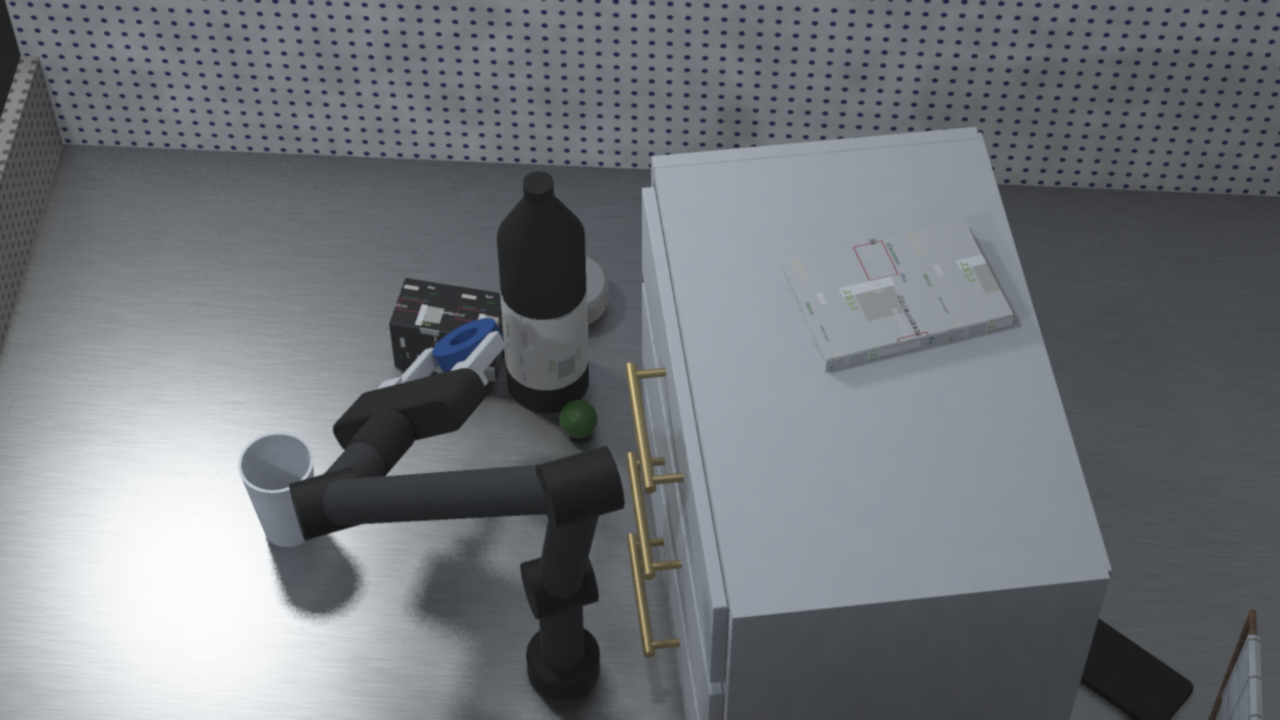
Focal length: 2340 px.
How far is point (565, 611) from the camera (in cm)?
215.0
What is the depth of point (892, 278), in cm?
202.3
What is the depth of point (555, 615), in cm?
216.2
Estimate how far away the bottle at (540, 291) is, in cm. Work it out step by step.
Actual size ≈ 8.6 cm
Endpoints: (500, 293), (586, 290)
Apparent size = √((586 - 500)² + (293 - 290)²) = 86 px
Distance from the camera = focal length × actual size / apparent size = 2340 × 8.6 / 86 = 234.0 cm
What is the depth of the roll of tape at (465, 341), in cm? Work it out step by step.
Actual size ≈ 7.0 cm
Endpoints: (436, 359), (496, 323)
Apparent size = √((496 - 436)² + (359 - 323)²) = 70 px
Distance from the camera = focal length × actual size / apparent size = 2340 × 7.0 / 70 = 234.0 cm
